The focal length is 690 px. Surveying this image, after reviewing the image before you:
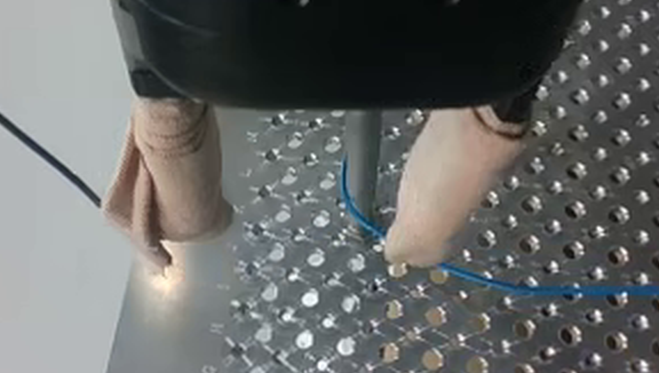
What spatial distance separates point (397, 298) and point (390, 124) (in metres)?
0.090

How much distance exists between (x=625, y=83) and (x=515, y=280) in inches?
4.66

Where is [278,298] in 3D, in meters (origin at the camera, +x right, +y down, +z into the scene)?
(-0.025, 0.055, 0.339)

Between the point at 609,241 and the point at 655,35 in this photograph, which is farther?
the point at 655,35

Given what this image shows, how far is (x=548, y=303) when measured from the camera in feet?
1.100

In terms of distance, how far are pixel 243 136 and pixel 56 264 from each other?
0.120 meters

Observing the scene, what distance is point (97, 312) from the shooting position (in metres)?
0.350

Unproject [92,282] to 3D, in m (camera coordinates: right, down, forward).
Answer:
(-0.123, 0.050, 0.355)

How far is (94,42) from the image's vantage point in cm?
39.0

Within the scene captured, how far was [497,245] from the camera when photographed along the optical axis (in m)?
0.343

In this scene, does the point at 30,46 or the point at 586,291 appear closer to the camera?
the point at 586,291

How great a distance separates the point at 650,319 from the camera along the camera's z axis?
332mm

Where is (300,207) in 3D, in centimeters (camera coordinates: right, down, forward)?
(-1.5, 1.0, 35.2)

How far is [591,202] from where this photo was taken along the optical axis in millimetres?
348

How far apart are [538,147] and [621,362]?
10.7cm

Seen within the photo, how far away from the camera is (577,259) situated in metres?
0.341

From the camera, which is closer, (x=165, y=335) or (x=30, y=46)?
(x=165, y=335)

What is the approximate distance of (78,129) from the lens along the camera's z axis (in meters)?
0.374

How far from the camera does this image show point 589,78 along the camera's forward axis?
36.8 cm

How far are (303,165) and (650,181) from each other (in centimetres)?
16.9

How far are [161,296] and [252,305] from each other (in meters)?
0.046

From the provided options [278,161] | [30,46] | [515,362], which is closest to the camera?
[515,362]

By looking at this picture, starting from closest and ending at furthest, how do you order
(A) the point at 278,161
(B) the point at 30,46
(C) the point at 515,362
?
(C) the point at 515,362 < (A) the point at 278,161 < (B) the point at 30,46
